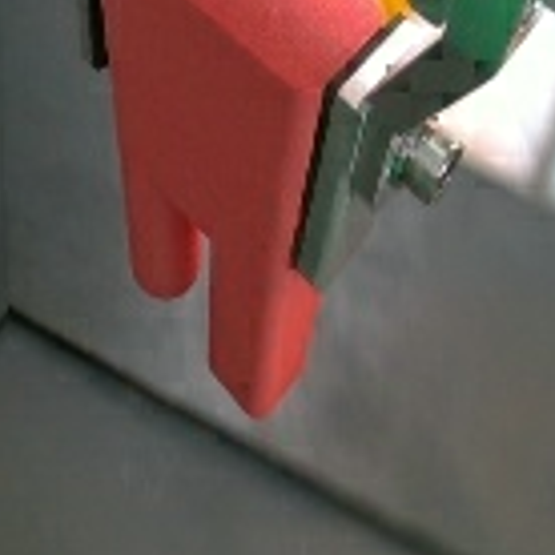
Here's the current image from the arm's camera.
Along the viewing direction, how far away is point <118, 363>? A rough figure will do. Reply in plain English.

The camera is separated from point <118, 363> by 410 mm.

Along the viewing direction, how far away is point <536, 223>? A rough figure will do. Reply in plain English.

The camera is separated from point <536, 223> by 482 mm.

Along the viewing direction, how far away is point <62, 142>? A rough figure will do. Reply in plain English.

The camera is separated from point <62, 142> by 429 mm.

